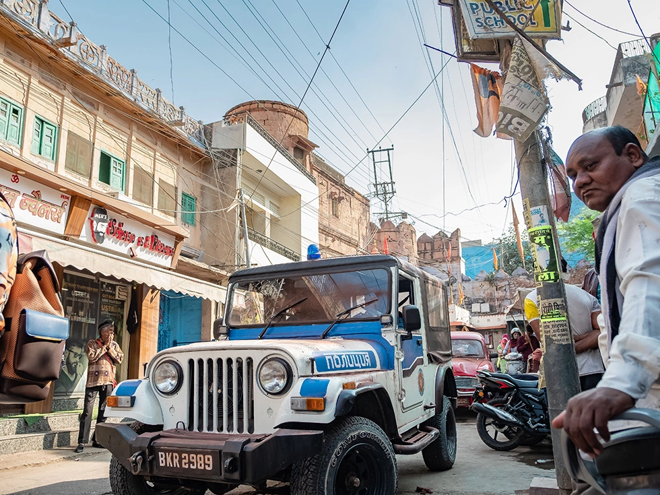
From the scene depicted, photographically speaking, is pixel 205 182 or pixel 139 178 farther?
pixel 205 182

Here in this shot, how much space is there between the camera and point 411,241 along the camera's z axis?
3531 cm

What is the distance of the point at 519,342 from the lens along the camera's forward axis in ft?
40.2

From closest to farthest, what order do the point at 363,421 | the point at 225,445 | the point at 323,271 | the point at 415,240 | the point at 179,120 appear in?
1. the point at 225,445
2. the point at 363,421
3. the point at 323,271
4. the point at 179,120
5. the point at 415,240

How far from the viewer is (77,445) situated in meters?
7.72

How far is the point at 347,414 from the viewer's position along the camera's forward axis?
11.6 ft

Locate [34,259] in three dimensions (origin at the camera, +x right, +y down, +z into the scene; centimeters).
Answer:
(-110, 5, 186)

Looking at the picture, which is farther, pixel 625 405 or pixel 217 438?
pixel 217 438

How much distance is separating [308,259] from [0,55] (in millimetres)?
7472

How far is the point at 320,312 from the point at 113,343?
484 centimetres

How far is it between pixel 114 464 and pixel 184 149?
11468mm

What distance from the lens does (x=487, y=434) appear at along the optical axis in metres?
7.18

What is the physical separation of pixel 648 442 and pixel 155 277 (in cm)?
899

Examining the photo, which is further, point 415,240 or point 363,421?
point 415,240

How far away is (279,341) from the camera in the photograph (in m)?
3.73

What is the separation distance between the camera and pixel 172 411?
11.8ft

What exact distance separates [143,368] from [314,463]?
873cm

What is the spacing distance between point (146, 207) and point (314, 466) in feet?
33.3

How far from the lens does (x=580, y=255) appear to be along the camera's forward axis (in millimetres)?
38193

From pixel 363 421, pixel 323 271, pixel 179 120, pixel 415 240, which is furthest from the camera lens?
pixel 415 240

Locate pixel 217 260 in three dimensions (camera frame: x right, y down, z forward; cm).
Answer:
(-328, 37, 1462)

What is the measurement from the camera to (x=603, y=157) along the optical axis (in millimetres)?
1771

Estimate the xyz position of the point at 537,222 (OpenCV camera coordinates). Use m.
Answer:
(1.65, -0.20, 4.02)
